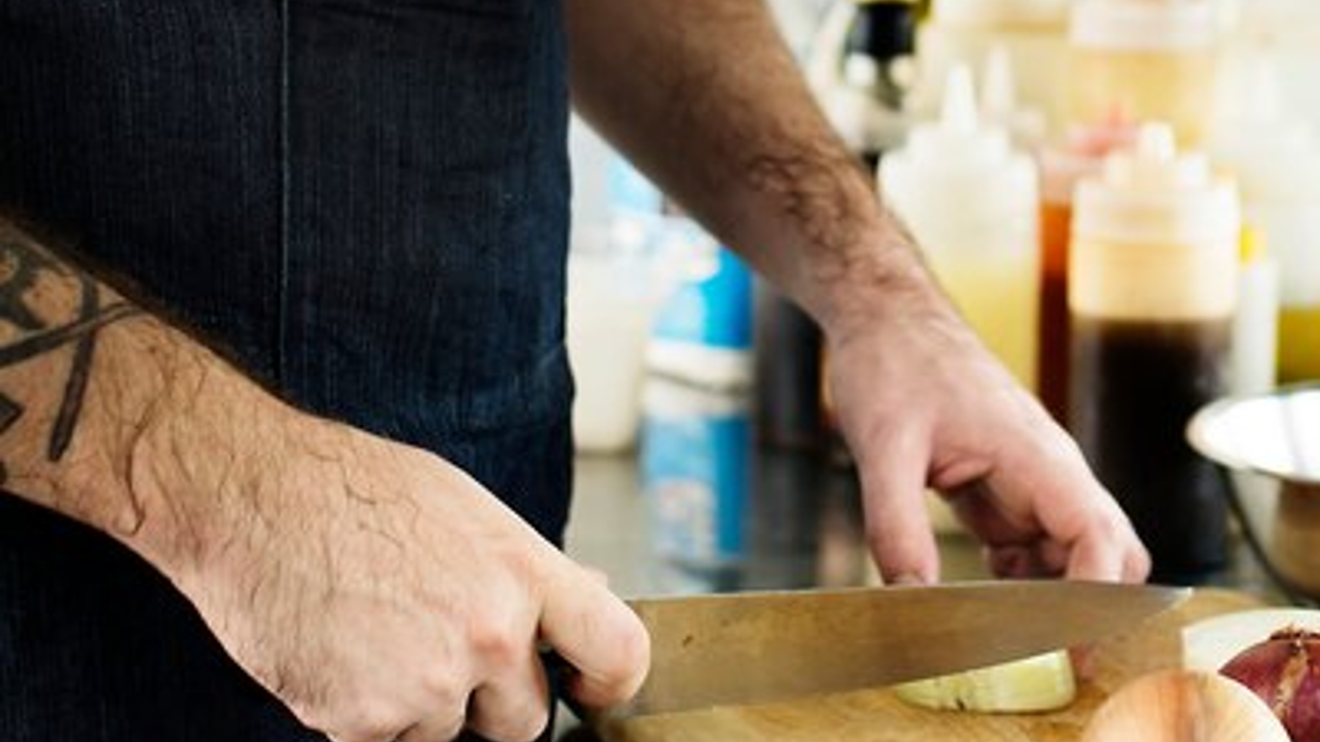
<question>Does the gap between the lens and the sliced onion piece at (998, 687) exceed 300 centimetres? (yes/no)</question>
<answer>no</answer>
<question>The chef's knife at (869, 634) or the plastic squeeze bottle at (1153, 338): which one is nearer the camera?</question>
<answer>the chef's knife</answer>
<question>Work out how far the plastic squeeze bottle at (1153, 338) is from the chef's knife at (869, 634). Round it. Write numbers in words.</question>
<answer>thirty-four centimetres</answer>
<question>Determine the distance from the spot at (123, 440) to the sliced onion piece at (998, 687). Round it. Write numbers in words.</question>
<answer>thirty-three centimetres</answer>
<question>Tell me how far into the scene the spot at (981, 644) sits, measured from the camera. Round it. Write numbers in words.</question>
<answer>one hundred fifty-eight centimetres</answer>
